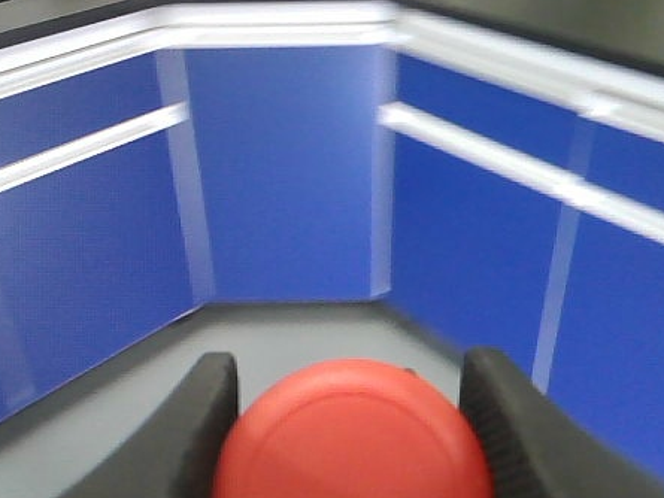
the depth at pixel (x=551, y=370)? Give it in feet. Tell me briefly. -> The distance from the camera to pixel (x=551, y=370) is 4.2 feet.
Which is the more faraway one, pixel (x=124, y=422) or pixel (x=605, y=454)? Tell me briefly. -> Of the two, pixel (x=124, y=422) and pixel (x=605, y=454), the farther is pixel (x=124, y=422).
From the camera, how far is pixel (x=348, y=52)? Give it in feet. Tell me briefly. -> Pixel (x=348, y=52) is at a depth of 4.2 feet.
Pixel (x=348, y=281) closer than pixel (x=317, y=111)? -> No.
how far apart pixel (x=317, y=111) and pixel (x=551, y=374)
Give it in feet. Tell me briefly. -> Pixel (x=317, y=111) and pixel (x=551, y=374) sit about 2.1 feet from each other.
Quick sanity check: pixel (x=551, y=374) more than 2.9 feet out from the camera? -> Yes.
